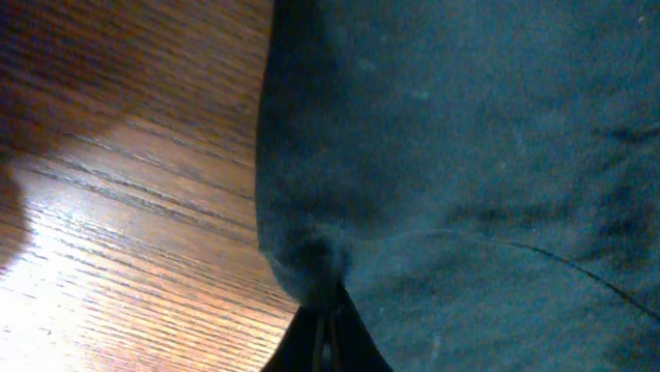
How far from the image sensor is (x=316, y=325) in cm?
7.1

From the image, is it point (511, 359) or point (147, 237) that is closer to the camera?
point (147, 237)

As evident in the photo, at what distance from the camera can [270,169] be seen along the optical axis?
91 mm

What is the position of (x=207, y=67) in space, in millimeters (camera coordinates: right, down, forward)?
(-31, -30, 84)

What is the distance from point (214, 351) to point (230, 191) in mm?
49

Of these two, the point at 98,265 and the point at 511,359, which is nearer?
the point at 98,265

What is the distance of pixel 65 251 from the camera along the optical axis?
0.09 meters

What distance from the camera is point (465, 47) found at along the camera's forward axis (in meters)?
0.09

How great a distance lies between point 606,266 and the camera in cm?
11.1

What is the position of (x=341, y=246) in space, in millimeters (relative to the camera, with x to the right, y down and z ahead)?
(3, 18, 99)

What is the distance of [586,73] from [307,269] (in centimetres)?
9.8

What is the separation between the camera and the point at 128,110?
84 mm

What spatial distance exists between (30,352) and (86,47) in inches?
3.30

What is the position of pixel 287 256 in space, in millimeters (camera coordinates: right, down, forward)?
(-12, 20, 96)

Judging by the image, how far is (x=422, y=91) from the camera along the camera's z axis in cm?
9.2

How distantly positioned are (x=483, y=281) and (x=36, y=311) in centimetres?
12.9

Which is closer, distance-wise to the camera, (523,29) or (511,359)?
(523,29)

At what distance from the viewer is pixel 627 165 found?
0.339 feet

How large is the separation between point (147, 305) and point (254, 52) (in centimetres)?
7.5

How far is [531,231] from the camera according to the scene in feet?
0.34

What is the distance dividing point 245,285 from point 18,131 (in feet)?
0.22
